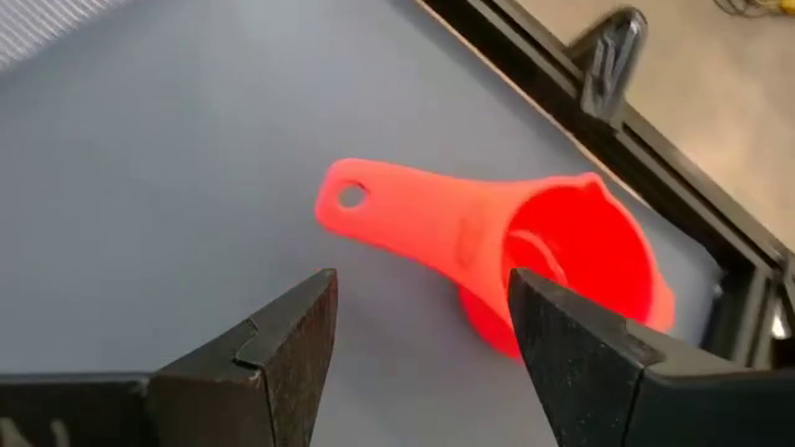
To reach the red cup, the hand has to go right.
The along-axis distance from the fingertips to the red cup works out to 0.08 metres.
